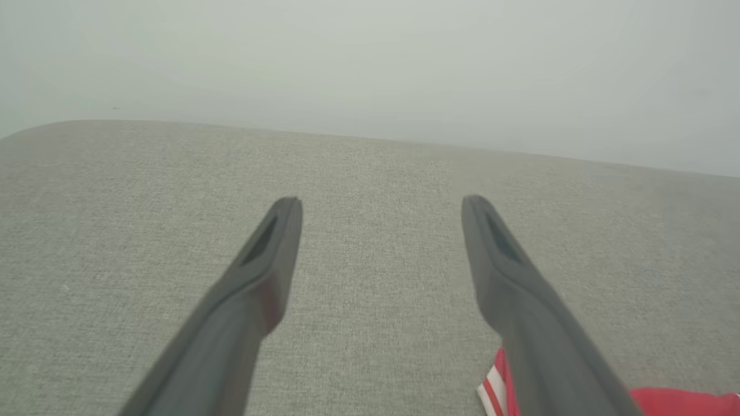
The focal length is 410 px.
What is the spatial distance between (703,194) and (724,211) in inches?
1.31

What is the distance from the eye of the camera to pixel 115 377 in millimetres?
223

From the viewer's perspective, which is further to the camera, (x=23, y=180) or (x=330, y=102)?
(x=330, y=102)

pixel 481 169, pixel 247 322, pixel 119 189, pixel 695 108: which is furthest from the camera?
pixel 695 108

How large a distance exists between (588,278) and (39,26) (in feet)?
2.501

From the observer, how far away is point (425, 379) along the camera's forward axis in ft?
0.762

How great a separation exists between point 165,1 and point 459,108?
447mm

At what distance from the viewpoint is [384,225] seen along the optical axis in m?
0.337

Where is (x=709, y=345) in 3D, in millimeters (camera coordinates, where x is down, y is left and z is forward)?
(95, -231, 264)

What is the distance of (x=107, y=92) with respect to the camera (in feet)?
2.073

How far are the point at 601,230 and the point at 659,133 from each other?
434 millimetres

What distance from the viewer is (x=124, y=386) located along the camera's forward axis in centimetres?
22.0

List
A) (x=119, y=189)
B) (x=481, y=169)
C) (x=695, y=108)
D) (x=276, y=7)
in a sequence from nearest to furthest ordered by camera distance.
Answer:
1. (x=119, y=189)
2. (x=481, y=169)
3. (x=276, y=7)
4. (x=695, y=108)

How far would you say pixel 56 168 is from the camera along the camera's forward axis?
0.378 meters

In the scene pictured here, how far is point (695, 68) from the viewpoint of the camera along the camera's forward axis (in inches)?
23.07

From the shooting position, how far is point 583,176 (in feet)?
1.439

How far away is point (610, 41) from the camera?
56.7cm

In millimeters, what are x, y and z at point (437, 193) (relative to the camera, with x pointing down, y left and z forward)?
(-14, -64, 385)

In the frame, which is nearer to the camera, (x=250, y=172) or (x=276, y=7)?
(x=250, y=172)

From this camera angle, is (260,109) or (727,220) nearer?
(727,220)

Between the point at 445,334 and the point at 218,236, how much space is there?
178mm

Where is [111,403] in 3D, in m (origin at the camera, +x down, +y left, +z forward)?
(0.097, 0.128, 0.212)

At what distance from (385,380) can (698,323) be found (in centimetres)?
23.1
